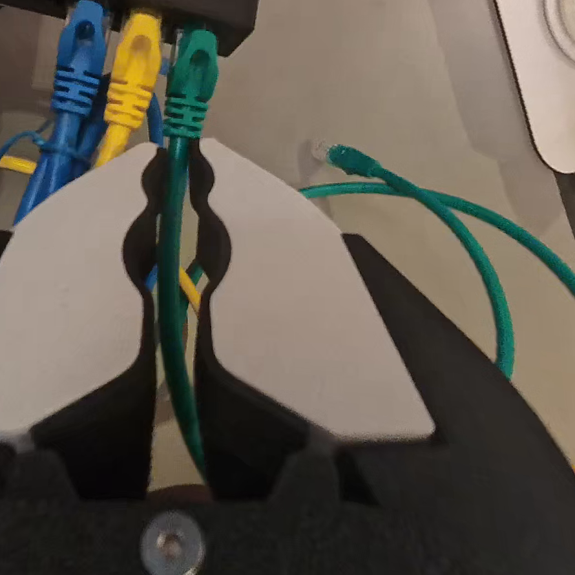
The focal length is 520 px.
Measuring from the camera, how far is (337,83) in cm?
31.5

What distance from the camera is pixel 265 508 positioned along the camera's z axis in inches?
2.28

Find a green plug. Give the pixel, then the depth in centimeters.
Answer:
(189, 83), 12.6 centimeters

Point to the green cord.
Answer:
(172, 305)

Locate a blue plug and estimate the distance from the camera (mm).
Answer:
[75,63], 113 mm

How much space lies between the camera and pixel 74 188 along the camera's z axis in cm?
9.8

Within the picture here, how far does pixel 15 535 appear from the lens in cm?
5.1

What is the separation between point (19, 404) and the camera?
6.4 centimetres

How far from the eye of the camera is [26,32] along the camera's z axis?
21.6cm

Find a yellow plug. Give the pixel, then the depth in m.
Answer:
(134, 70), 0.118 m

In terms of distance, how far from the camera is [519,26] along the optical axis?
391 mm

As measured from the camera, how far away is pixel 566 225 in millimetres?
425
